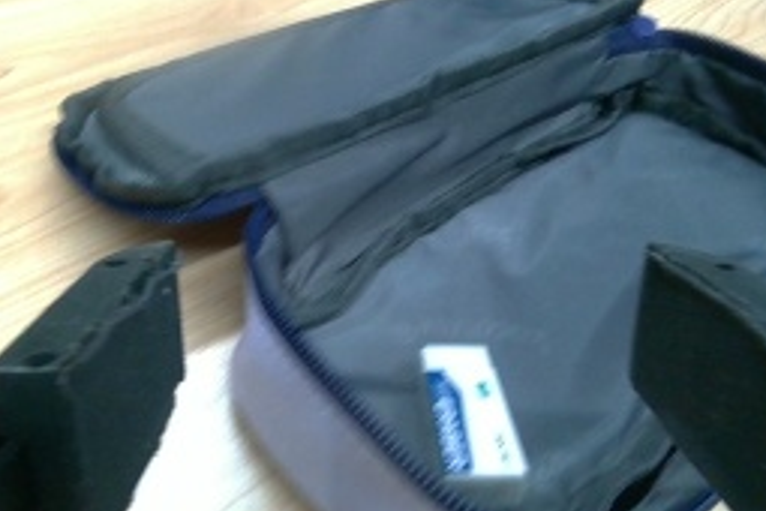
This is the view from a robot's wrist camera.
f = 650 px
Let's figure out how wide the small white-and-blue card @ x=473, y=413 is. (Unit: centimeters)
2 centimeters
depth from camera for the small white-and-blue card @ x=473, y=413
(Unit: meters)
0.17 meters
